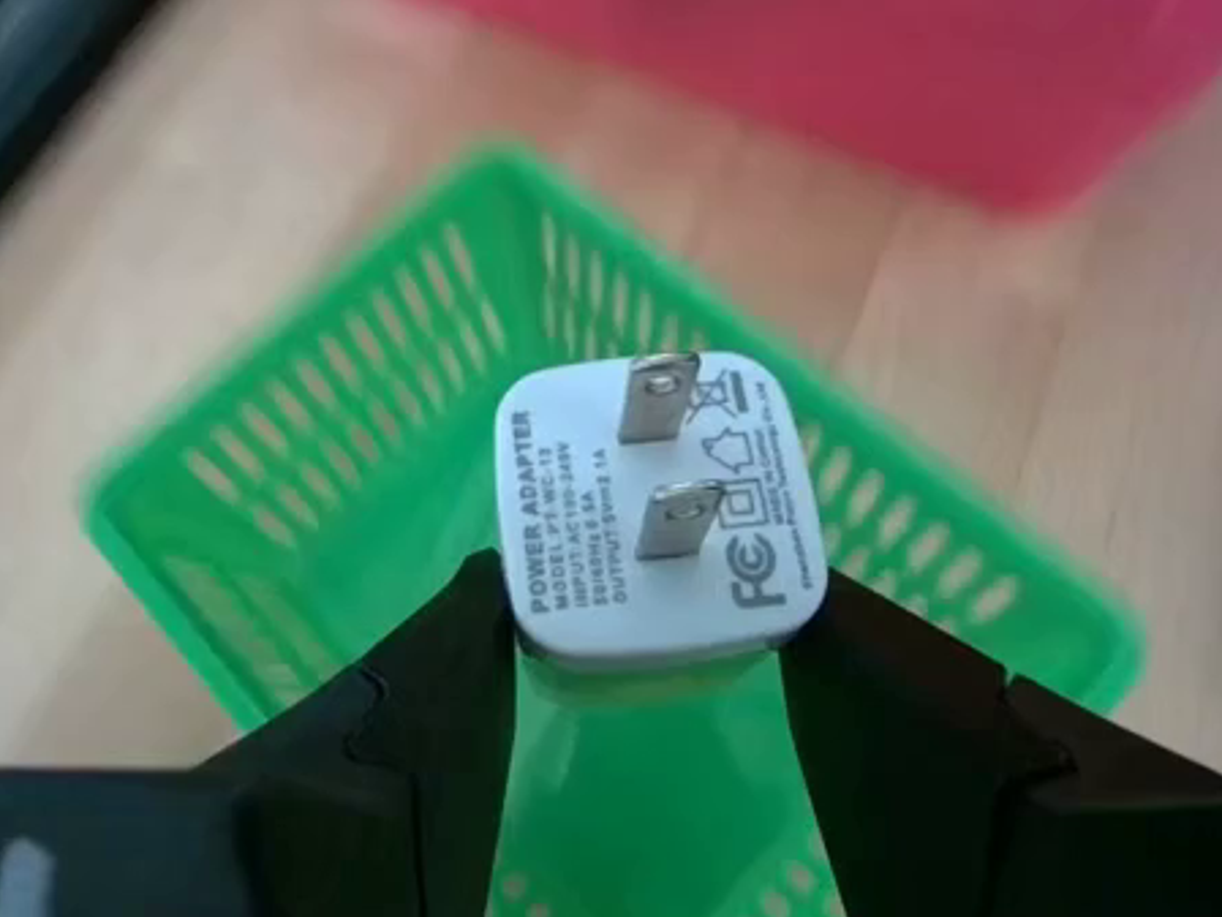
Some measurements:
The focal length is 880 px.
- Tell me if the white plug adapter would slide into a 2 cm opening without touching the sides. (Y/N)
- N
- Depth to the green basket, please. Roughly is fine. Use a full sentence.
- The photo places the green basket at a depth of 19 cm.
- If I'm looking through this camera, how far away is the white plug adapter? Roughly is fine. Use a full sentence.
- Seen from the camera, the white plug adapter lies at a depth of 8 cm.
